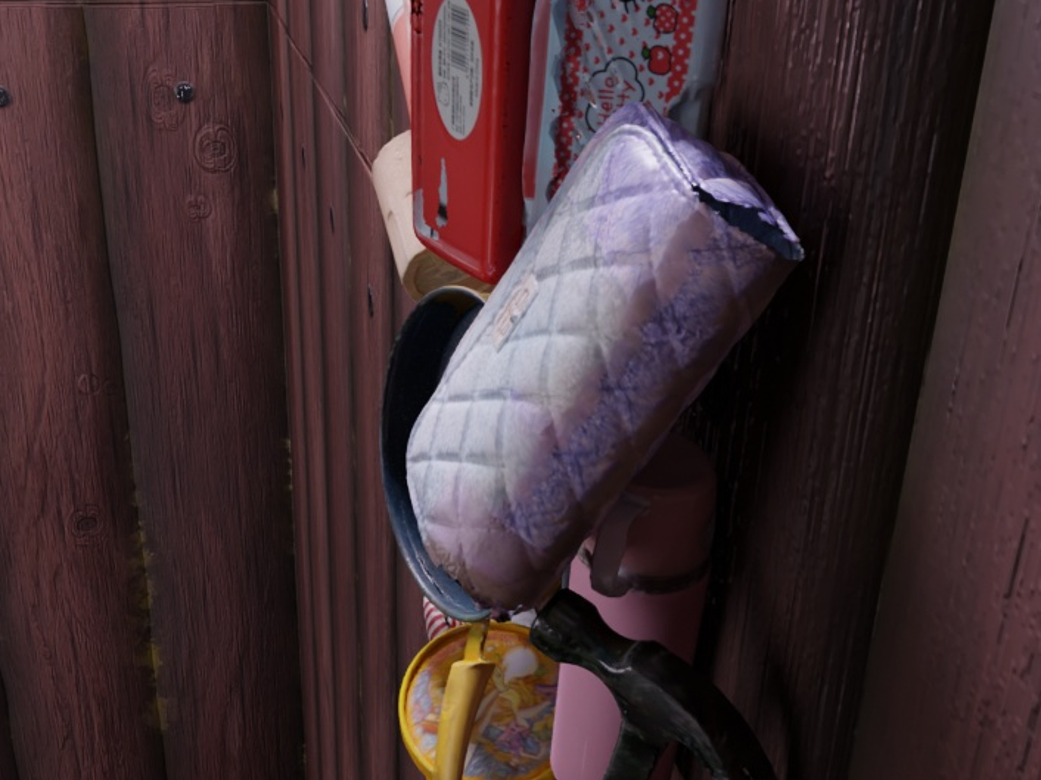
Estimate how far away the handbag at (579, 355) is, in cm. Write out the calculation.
Opposite edges: (733, 158), (431, 559)
Physical size ≈ 20.8 cm
Apparent size = √((733 − 431)² + (559 − 158)²) = 502 px
Focal length ≈ 1350 px
Distance = focal length × physical size ÷ apparent size = 1350 × 20.8 ÷ 502 = 55.9 cm
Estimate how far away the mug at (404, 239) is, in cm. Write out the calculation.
Opposite edges: (399, 133), (483, 294)
Physical size ≈ 13.2 cm
Apparent size = √((483 − 399)² + (294 − 133)²) = 182 px
Distance = focal length × physical size ÷ apparent size = 1350 × 13.2 ÷ 182 = 97.9 cm
